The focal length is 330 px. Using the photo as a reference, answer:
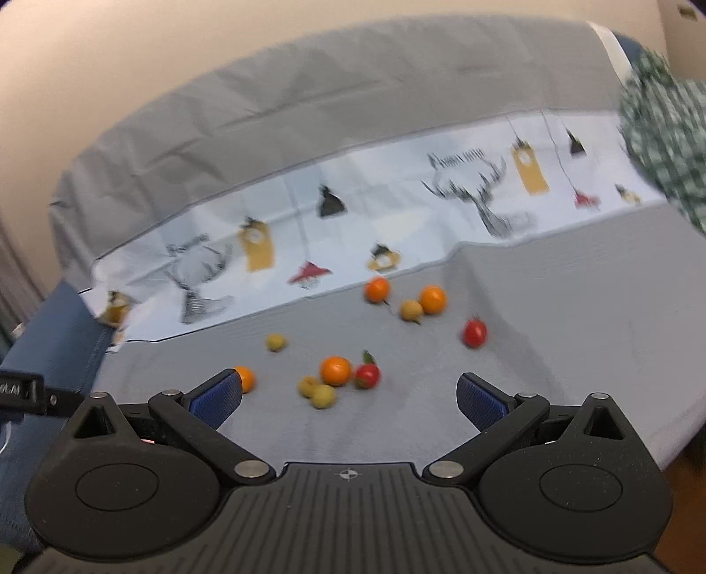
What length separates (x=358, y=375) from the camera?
1.256ft

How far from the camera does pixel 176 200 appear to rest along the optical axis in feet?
2.017

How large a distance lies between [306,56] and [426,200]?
403 mm

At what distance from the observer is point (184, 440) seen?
6.5cm

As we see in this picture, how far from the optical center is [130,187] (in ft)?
1.916

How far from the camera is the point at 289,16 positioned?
1.857ft

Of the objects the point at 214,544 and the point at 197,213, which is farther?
the point at 197,213

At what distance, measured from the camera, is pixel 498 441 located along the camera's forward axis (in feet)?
0.214

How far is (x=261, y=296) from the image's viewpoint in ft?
1.959

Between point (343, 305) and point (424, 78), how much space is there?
0.518 m

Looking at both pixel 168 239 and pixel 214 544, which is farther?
pixel 168 239

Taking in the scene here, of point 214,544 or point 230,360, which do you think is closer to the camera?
point 214,544

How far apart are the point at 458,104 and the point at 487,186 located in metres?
0.199

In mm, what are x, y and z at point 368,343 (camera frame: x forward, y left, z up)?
(445, -25, -64)

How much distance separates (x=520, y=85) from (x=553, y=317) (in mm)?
585

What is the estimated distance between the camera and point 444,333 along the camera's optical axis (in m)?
0.421

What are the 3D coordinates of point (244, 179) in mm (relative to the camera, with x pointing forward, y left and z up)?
(622, 215, 237)

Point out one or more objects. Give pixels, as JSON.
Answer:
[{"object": "orange", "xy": [245, 378]}, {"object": "green checked cloth", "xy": [666, 141]}]
